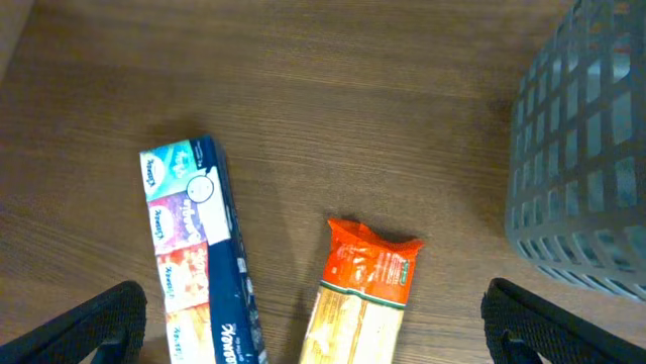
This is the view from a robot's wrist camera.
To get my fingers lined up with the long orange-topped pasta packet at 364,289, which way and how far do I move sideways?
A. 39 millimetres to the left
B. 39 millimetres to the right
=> B. 39 millimetres to the right
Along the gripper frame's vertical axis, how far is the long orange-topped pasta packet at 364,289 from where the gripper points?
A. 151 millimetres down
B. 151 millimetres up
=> A. 151 millimetres down
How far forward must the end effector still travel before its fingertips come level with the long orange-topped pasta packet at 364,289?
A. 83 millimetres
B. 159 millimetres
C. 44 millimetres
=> B. 159 millimetres
